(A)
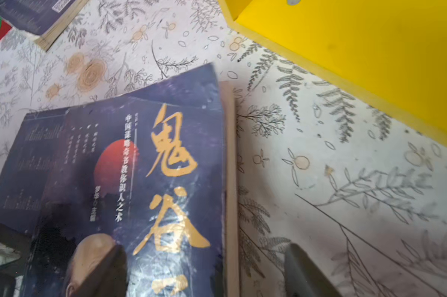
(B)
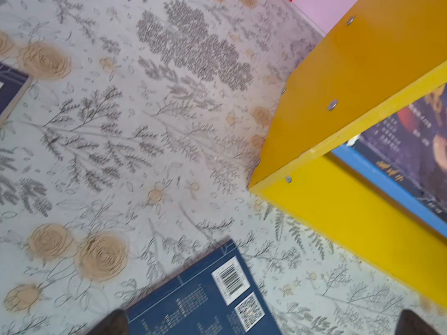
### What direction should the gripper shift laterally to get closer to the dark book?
Right.

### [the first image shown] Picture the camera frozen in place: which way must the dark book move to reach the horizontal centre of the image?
Right.

